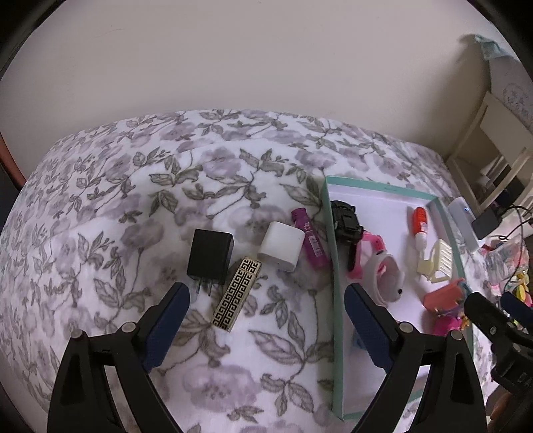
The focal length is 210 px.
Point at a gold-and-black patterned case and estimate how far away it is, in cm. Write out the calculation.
Location: (238, 293)
Opposite edges: (226, 288), (246, 298)
Span in pixels = √((246 - 226)² + (298 - 288)²) = 22 px
Actual span ≈ 2.2 cm
Distance = focal length · actual span / span in pixels = 210 · 2.2 / 22 = 21.0 cm
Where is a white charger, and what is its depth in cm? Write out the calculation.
Location: (281, 245)
Opposite edges: (274, 265), (290, 225)
Span in pixels = √((290 - 274)² + (265 - 225)²) = 43 px
Actual span ≈ 4.6 cm
Distance = focal length · actual span / span in pixels = 210 · 4.6 / 43 = 22.5 cm
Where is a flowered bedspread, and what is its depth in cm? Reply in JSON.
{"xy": [133, 207], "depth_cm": 25.3}
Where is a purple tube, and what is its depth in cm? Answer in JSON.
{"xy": [310, 238], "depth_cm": 23.3}
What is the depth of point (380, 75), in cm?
29.6
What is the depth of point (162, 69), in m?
0.309
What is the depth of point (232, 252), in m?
0.231
